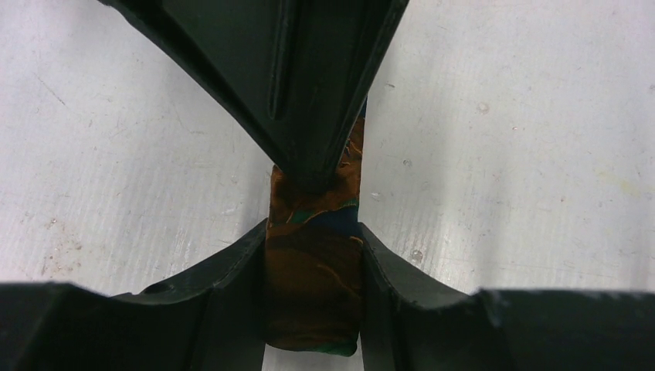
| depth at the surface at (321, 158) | 10.1 cm. |
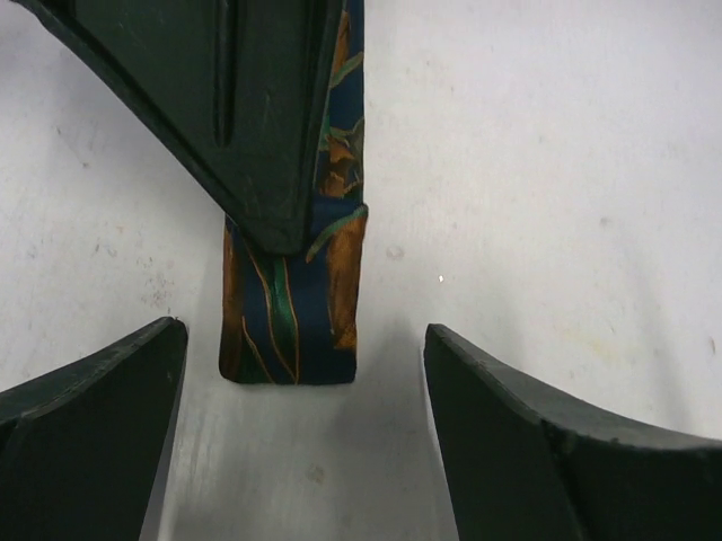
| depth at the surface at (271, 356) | 14.1 cm. |
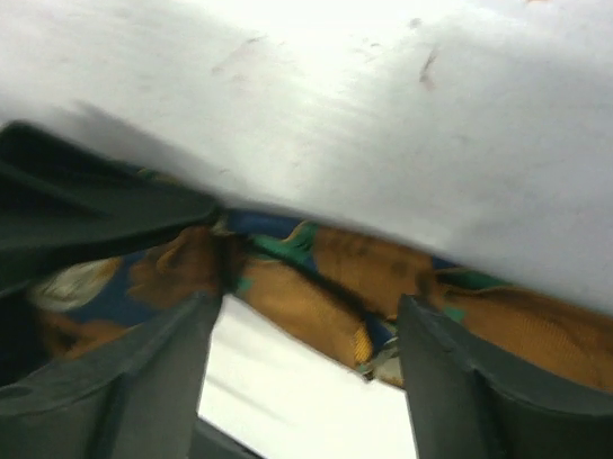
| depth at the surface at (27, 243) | 14.8 cm. |
